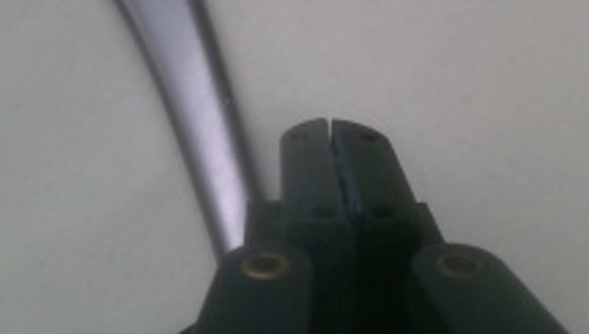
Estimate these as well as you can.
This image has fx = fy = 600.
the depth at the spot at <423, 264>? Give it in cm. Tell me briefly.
The camera is 7.1 centimeters from the spot at <423, 264>.
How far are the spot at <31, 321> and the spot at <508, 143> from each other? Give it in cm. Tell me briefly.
About 9.7 centimeters.
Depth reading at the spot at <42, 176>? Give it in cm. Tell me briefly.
The spot at <42, 176> sits about 11.1 centimeters away.
